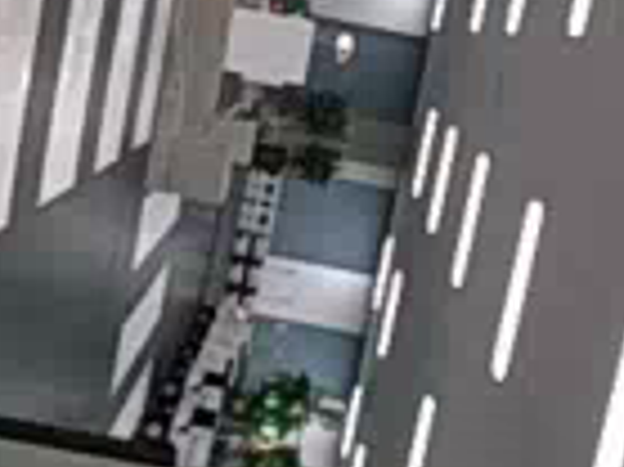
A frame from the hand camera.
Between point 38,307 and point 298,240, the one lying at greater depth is point 298,240.
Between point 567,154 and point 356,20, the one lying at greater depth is point 356,20.
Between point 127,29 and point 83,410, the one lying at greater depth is point 83,410.
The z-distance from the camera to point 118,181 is 5.80 metres.
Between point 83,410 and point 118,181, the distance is 1.45 metres.
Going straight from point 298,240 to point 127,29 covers 10.59 metres.
